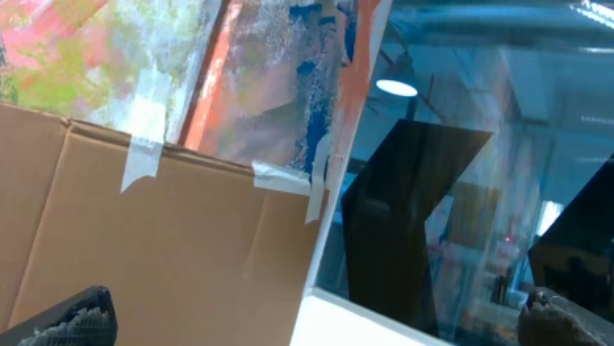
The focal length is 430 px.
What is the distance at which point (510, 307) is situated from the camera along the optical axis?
30.73 inches

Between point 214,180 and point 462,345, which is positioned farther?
point 462,345

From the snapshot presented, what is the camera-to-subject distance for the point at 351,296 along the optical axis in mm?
944

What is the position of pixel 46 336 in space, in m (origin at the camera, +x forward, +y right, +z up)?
(0.076, -0.046, -0.029)

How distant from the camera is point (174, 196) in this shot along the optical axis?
2.028 feet

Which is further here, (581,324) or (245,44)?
(245,44)

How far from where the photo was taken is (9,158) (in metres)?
0.440

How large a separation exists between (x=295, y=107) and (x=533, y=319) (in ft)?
2.397

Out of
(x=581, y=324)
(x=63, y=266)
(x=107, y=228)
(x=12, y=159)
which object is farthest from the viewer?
(x=107, y=228)

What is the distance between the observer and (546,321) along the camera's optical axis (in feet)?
0.274

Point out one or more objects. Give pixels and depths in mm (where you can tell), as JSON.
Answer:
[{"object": "paint-streaked sheet", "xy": [88, 13], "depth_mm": 478}, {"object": "glass pane", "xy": [548, 120]}]

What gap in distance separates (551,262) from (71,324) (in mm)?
838

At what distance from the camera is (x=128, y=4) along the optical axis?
0.510 metres

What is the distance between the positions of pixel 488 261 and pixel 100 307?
0.826m

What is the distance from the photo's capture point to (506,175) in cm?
80.9

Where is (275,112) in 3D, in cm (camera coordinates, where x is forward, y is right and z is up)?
(75.9, -5.6, 10.8)

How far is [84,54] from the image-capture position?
48.3 cm

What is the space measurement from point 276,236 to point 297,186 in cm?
10.6
